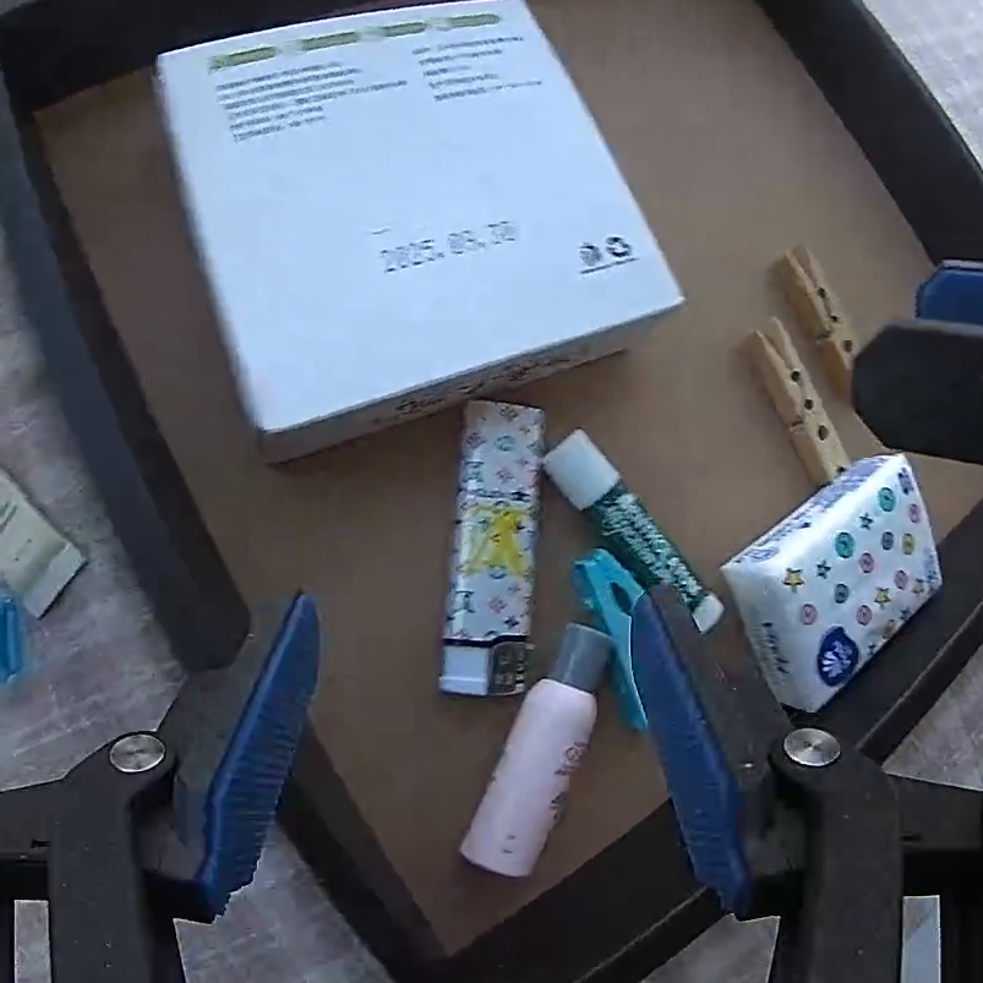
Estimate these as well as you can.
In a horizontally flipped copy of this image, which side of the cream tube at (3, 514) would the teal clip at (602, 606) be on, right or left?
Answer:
left
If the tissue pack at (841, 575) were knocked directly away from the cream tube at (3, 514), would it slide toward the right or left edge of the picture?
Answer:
right
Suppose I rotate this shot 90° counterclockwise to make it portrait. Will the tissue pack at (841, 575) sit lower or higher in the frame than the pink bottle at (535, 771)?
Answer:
higher
